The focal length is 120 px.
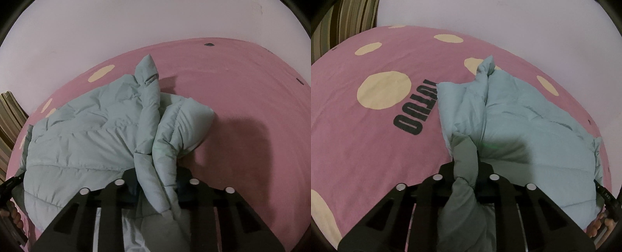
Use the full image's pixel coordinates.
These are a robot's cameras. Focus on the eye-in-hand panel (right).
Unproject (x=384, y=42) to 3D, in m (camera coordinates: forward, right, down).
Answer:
(0.253, -0.268, -0.274)

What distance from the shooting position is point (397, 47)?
0.243 metres

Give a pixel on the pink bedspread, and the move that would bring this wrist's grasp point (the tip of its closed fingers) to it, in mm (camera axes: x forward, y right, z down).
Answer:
(369, 145), offset (-24, -113, -12)

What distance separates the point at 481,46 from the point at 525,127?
34.5cm

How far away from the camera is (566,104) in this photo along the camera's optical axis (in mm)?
332

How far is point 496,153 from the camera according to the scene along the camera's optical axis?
140 mm

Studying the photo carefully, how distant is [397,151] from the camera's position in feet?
0.380

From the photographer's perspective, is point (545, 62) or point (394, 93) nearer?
point (394, 93)

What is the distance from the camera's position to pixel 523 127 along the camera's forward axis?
0.548 ft

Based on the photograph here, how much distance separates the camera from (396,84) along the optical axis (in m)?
0.168

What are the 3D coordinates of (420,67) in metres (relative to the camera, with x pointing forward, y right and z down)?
(0.207, -0.092, -0.118)

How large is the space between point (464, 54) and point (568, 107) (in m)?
0.406

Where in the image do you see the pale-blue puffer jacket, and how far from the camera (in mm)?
(524, 132), 161 mm

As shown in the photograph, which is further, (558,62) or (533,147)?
(558,62)

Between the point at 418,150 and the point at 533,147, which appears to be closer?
the point at 418,150

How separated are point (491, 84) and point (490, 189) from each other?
0.561ft

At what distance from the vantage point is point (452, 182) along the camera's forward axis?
7.7 cm

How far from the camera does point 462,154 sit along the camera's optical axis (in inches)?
3.80

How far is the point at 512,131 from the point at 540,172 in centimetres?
7.2
